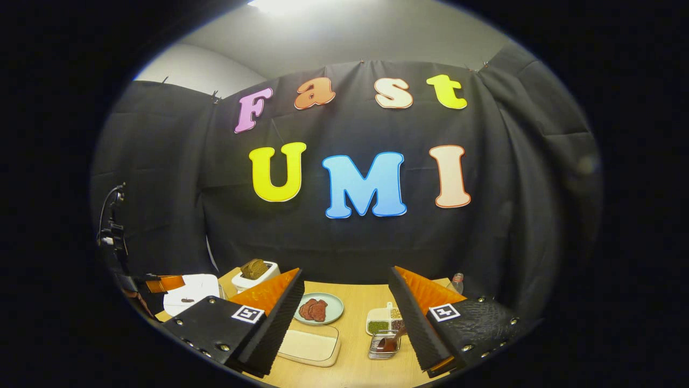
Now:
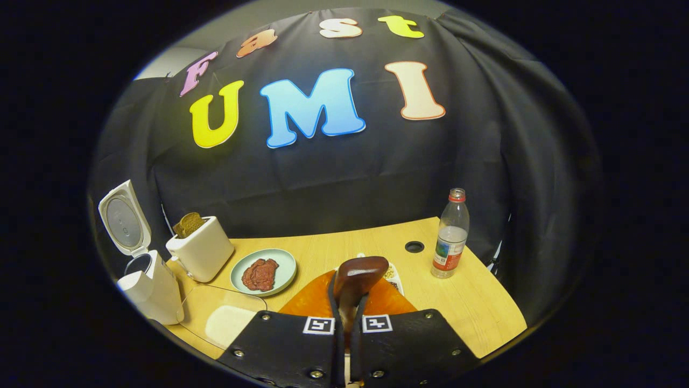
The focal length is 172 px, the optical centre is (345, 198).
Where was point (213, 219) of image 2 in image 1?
[275, 265]
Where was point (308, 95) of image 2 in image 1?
[364, 176]
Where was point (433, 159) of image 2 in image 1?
[453, 236]
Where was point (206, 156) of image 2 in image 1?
[265, 206]
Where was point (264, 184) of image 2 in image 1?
[318, 242]
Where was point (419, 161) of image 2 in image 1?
[441, 238]
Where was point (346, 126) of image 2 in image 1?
[392, 210]
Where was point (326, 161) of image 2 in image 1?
[372, 233]
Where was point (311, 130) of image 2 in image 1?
[363, 209]
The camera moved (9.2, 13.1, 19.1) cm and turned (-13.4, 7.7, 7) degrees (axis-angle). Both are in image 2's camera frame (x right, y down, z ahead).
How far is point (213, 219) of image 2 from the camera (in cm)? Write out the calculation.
Match in image 1: (275, 265)
Lens distortion: too large to triangulate
Depth ≈ 43.6 cm
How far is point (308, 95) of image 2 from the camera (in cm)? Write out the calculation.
Match in image 1: (364, 176)
Lens distortion: too large to triangulate
Depth ≈ 48.5 cm
